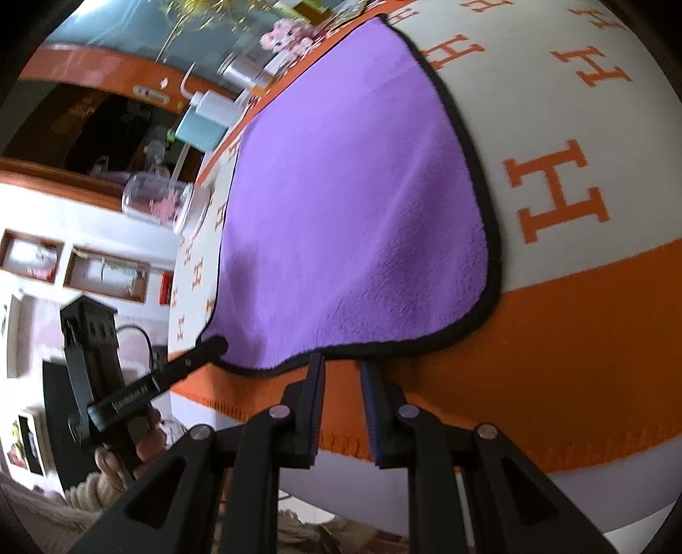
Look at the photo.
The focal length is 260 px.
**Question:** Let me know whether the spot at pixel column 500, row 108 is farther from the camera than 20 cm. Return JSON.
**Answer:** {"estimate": false}

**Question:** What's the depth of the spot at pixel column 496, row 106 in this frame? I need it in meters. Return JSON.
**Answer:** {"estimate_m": 0.100}

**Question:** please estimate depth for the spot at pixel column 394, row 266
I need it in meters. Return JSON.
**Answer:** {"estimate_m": 0.127}

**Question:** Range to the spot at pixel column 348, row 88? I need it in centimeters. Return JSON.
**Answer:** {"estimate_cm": 18.7}

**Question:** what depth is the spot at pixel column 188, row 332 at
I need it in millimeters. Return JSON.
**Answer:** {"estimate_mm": 367}

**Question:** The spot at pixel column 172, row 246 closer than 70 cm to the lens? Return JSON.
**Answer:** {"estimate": false}

